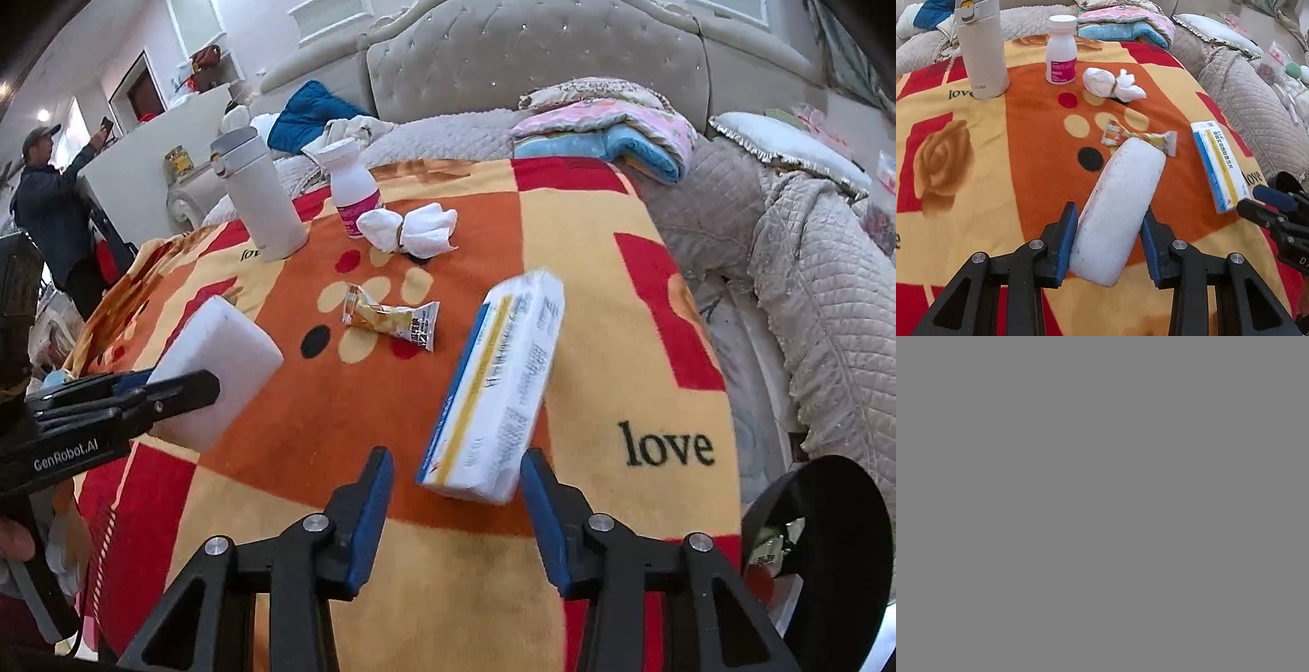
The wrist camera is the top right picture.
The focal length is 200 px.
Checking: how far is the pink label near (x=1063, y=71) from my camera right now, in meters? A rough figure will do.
Its depth is about 0.27 m.

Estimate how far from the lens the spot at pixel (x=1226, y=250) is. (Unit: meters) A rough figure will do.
Its depth is about 0.17 m.

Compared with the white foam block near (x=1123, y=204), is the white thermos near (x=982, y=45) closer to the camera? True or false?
False.

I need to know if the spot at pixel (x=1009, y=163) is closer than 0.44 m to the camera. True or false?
True.

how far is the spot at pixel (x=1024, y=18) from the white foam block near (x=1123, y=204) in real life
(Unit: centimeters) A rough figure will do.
It comes to 109 cm.

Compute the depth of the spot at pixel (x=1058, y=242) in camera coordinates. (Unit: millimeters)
About 82 mm.

